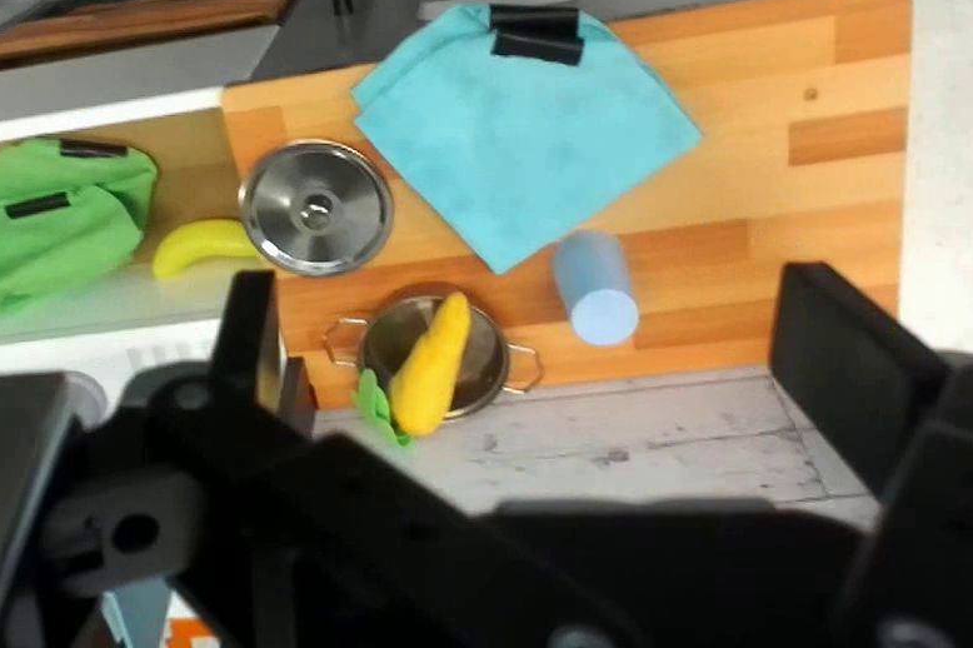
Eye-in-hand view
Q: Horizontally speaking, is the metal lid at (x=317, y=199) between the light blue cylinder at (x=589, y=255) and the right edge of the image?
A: No.
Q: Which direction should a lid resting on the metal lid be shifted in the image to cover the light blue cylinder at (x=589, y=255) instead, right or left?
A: Right.
